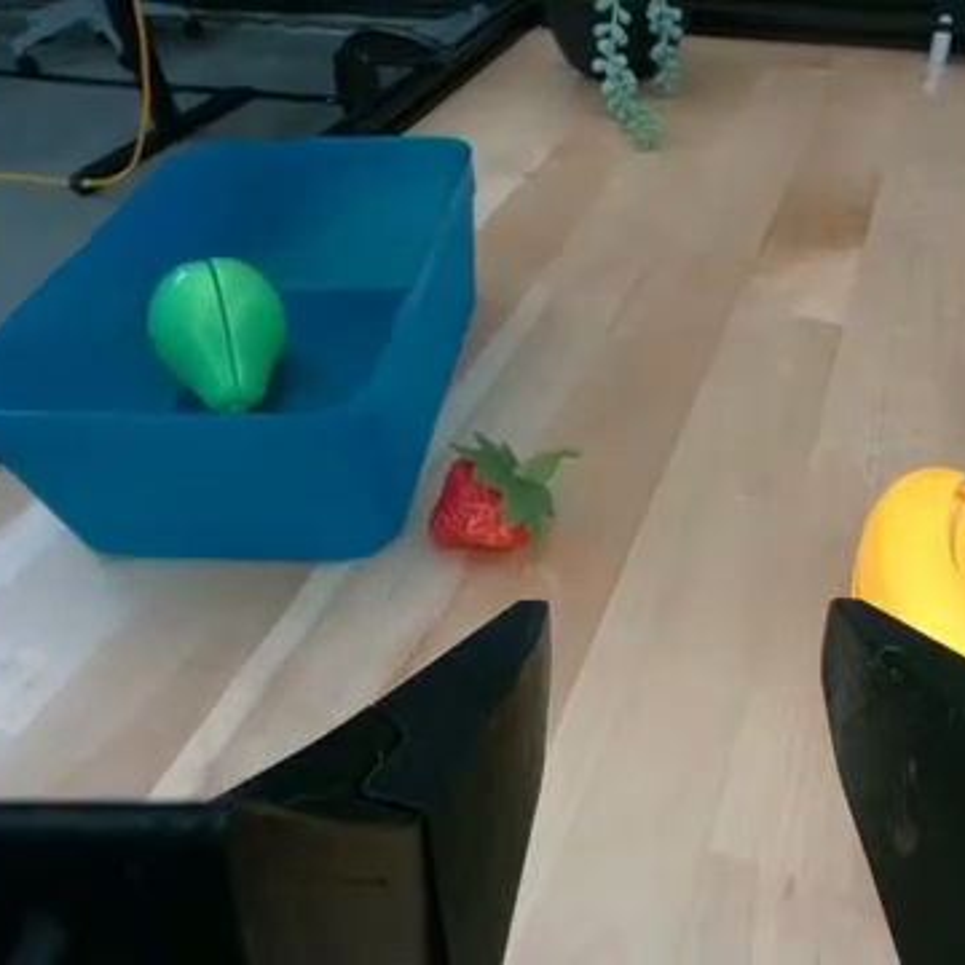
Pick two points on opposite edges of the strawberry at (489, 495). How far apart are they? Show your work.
Real span ≈ 3.5 cm
Edge pixels: (443, 487), (554, 507)
Span in pixels = √((554 − 443)² + (507 − 487)²) = 113 px
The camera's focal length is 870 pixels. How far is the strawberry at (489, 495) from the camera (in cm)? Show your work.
Depth = focal length × real span ÷ span in pixels = 870 × 3.5 ÷ 113 = 26.9 cm
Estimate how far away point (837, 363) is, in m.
0.347
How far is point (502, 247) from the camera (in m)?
0.426
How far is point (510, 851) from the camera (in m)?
0.083
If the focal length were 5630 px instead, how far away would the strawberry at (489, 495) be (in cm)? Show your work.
Depth = focal length × real span ÷ span in pixels = 5630 × 3.5 ÷ 113 = 174.4 cm
